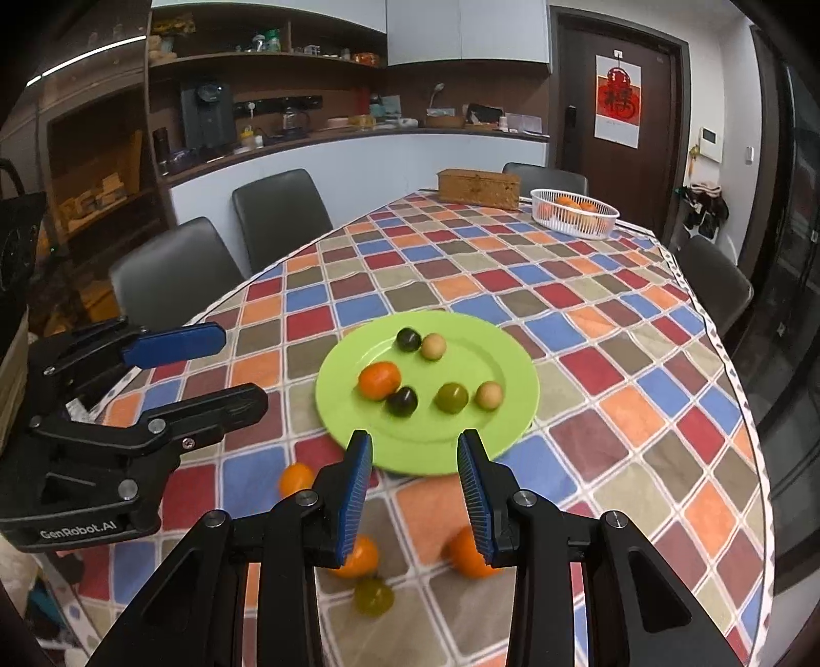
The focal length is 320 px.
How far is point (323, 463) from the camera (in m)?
0.256
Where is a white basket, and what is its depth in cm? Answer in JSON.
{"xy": [562, 218], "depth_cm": 71.5}
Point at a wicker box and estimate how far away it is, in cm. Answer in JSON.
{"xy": [459, 186], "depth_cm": 86.7}
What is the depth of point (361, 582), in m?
0.163
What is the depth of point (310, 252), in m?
0.632
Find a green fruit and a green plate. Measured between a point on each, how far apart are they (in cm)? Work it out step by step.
Green fruit: pixel (451, 399), depth ≈ 28.1 cm
Green plate: pixel (416, 443), depth ≈ 25.9 cm
Difference in the image plane ≈ 4.6 cm
Depth difference = 28.1 - 25.9 = 2.2 cm
Straight-line distance = √(difference in the image plane² + depth difference²) = √(4.6² + 2.2²) = 5.1 cm
